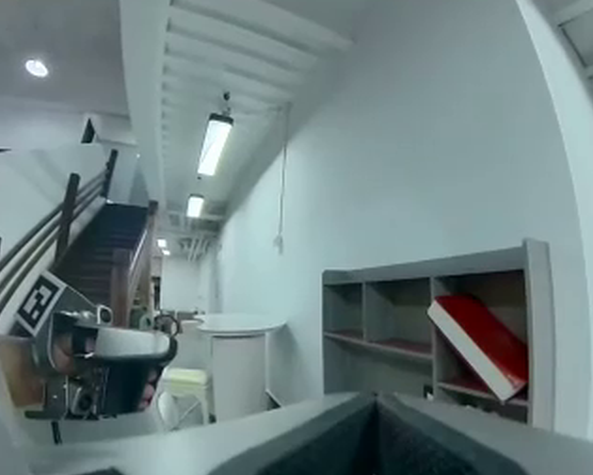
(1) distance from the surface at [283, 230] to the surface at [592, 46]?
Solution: approx 3.12 meters
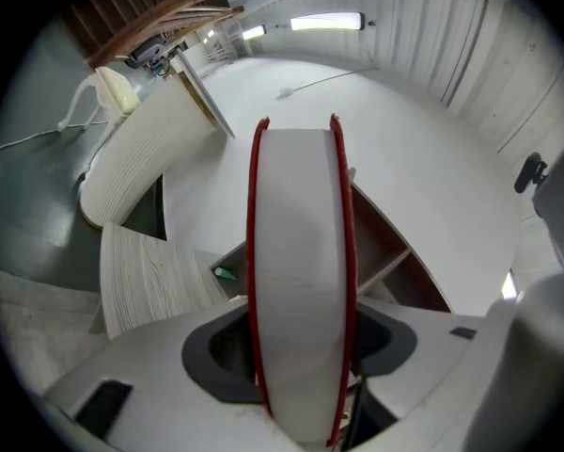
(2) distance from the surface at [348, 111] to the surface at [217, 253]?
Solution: approx 1.23 meters
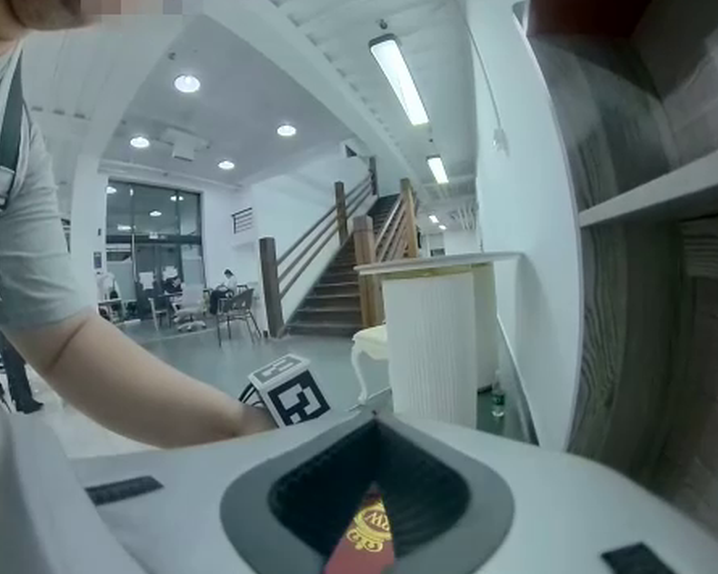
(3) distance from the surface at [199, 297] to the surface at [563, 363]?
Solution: approx 5.81 meters
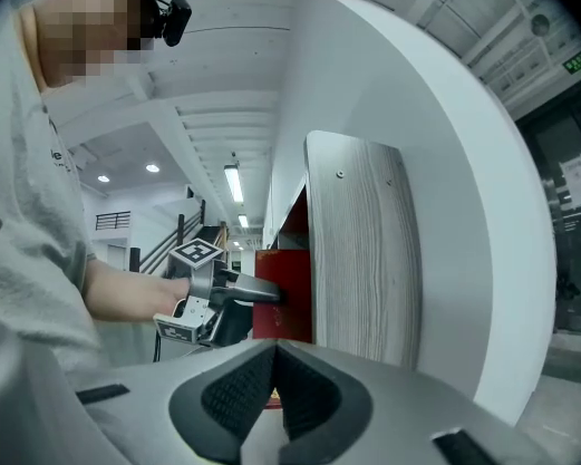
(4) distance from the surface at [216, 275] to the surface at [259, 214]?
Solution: approx 5.59 meters
